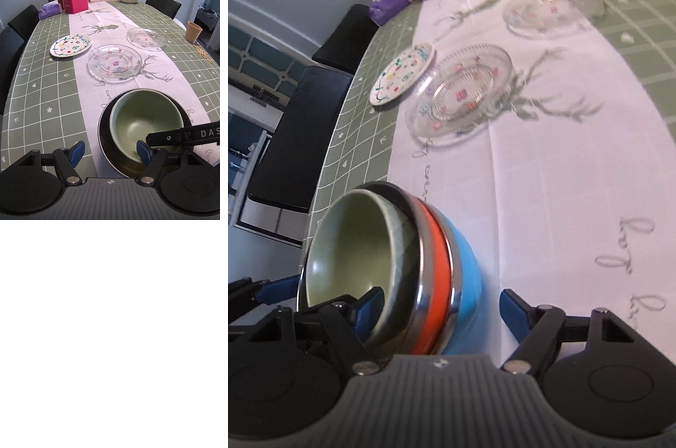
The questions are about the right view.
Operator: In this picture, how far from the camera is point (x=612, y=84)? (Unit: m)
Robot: 0.17 meters
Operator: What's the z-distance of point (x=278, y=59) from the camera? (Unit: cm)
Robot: 109 centimeters
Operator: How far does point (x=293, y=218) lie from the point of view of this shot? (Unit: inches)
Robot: 64 inches
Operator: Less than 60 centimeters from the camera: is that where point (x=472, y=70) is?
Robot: Yes
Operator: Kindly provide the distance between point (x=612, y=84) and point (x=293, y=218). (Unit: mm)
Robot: 1954 millimeters
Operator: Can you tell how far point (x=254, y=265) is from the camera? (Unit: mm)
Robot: 1281 millimeters
